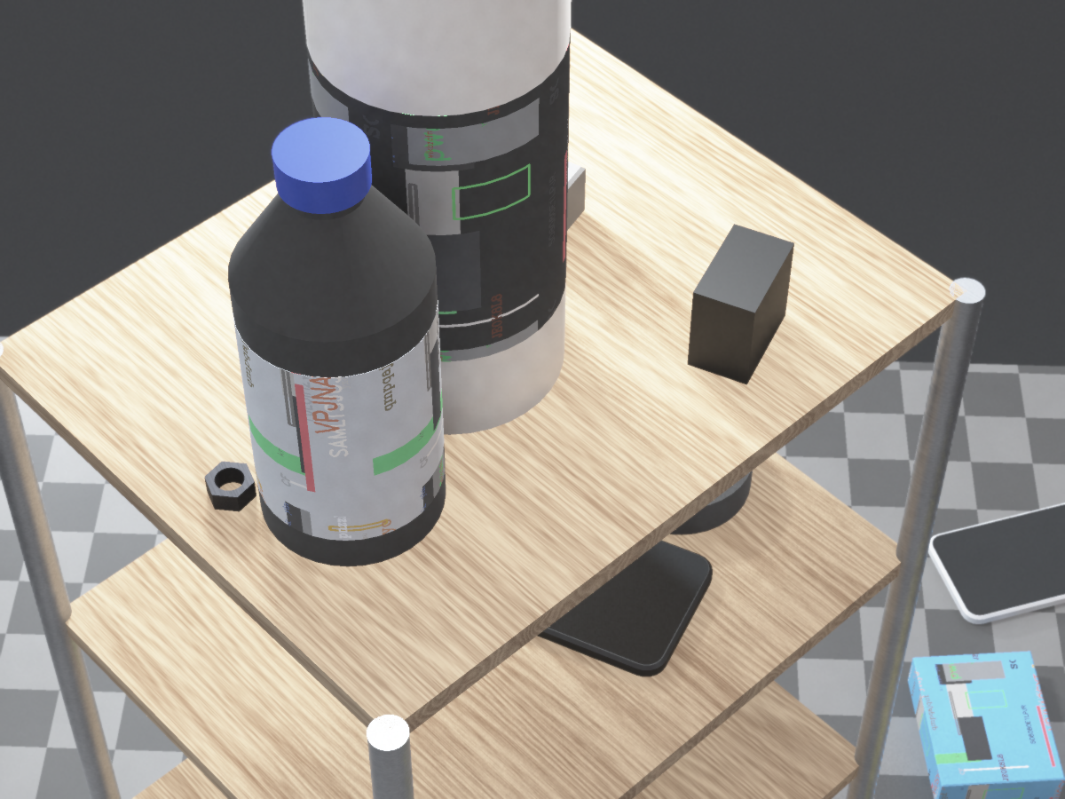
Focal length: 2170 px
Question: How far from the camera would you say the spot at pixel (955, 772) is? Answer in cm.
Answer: 128.5

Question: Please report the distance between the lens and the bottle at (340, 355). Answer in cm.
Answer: 68.8

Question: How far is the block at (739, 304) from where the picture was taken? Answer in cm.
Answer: 80.0

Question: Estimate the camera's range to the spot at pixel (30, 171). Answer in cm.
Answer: 283.8

